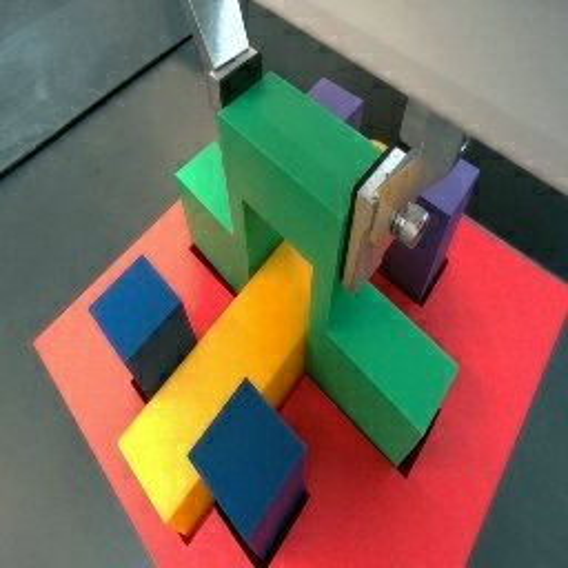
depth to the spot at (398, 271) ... 201 mm
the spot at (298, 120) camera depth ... 136 mm
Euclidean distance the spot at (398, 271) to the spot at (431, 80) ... 142 mm
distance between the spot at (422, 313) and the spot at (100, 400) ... 185 mm
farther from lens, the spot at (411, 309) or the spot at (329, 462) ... the spot at (411, 309)
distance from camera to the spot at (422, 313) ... 199 mm
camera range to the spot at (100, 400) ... 189 mm
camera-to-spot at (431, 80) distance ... 68 mm
